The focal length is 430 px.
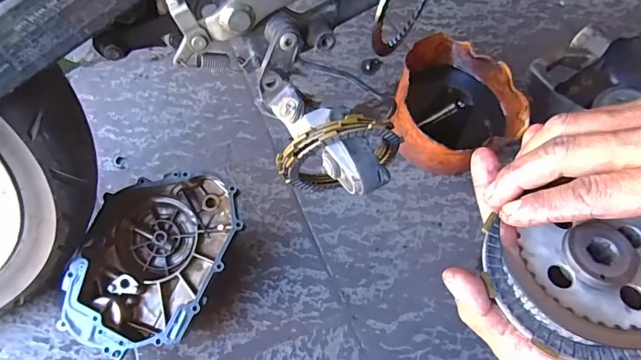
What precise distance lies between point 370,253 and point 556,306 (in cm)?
42.7

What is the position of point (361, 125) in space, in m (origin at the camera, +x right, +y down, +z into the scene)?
(0.035, -0.046, 0.369)

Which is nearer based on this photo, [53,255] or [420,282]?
[53,255]

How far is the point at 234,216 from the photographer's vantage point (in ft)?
1.90

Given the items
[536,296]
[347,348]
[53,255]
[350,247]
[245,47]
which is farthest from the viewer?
[350,247]

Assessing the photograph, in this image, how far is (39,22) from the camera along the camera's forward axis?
1.036 ft

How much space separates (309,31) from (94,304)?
456 mm

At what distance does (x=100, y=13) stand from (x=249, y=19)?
11.2 cm

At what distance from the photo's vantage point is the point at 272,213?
0.68 m

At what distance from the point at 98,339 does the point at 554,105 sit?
28.63 inches

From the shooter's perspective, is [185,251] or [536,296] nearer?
[536,296]

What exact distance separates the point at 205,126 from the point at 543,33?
0.63 m

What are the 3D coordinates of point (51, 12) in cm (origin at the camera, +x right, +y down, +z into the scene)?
(-19.5, -12.1, 31.6)

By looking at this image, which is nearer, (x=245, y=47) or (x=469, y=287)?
(x=469, y=287)

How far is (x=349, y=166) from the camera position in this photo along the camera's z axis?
0.36 metres

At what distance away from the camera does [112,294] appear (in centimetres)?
58.3

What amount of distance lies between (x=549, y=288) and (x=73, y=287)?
22.04 inches

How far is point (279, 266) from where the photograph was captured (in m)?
0.65

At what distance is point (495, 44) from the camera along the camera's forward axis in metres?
0.80

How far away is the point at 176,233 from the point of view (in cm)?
64.6

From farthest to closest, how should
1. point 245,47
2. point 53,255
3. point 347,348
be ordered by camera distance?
point 347,348 > point 53,255 > point 245,47

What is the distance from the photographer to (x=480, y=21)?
2.702 feet

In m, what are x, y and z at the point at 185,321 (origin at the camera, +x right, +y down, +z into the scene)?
(-0.172, 0.181, 0.543)
